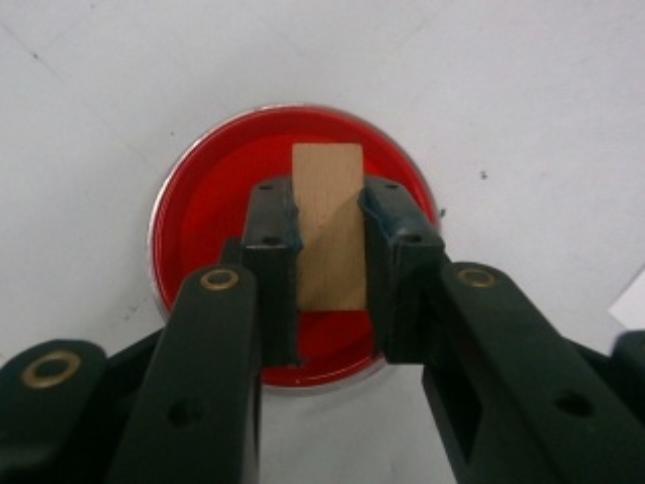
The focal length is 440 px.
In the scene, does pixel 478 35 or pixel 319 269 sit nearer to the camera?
pixel 319 269

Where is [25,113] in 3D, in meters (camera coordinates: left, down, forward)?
(0.093, -0.040, 0.132)

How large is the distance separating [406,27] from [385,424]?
123mm

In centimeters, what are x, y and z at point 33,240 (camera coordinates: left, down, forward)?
(8.6, 0.0, 12.6)

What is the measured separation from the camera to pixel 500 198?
13.6 cm

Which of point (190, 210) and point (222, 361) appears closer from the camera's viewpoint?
point (222, 361)

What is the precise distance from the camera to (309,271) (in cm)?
10.1

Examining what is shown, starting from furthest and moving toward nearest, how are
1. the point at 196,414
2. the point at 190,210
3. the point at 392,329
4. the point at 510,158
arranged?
the point at 510,158 → the point at 190,210 → the point at 392,329 → the point at 196,414

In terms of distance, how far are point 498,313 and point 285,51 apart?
0.109 meters

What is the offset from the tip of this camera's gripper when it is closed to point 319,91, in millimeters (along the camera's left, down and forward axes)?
(1, -43, 31)

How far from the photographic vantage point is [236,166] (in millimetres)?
121

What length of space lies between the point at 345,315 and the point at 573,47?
117 mm

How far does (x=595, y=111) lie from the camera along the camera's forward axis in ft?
0.467

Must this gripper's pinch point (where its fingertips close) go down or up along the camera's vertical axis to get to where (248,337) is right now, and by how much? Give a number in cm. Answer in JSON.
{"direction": "down", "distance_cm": 1.8}

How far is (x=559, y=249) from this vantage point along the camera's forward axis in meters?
0.135

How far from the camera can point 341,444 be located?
12.2 cm

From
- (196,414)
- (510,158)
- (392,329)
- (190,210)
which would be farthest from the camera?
(510,158)

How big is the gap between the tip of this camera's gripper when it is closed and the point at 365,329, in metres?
0.030

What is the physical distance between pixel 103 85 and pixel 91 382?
11.1cm

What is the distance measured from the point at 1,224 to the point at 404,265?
0.121 meters

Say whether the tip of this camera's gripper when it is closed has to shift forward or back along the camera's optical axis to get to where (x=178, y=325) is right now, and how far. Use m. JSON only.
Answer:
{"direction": "back", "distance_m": 0.043}

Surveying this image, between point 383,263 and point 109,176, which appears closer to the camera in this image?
point 383,263

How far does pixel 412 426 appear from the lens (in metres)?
0.124

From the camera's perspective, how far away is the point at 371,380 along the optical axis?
12.6 cm

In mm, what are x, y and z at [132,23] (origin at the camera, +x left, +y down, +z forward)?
(62, -71, 139)

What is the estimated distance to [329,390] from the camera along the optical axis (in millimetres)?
124

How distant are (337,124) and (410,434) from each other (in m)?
0.089
